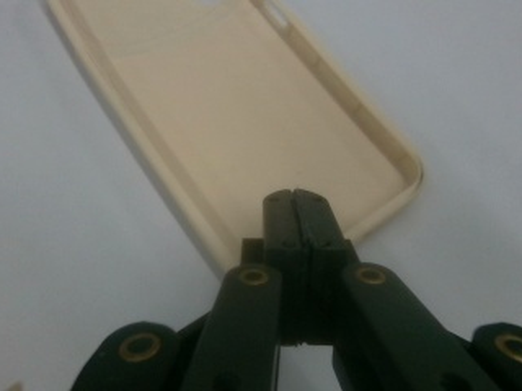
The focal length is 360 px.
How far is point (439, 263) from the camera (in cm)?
12.7
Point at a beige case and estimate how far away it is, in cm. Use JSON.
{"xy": [250, 123], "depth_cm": 14.0}
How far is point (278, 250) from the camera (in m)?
0.075
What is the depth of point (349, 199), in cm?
13.3
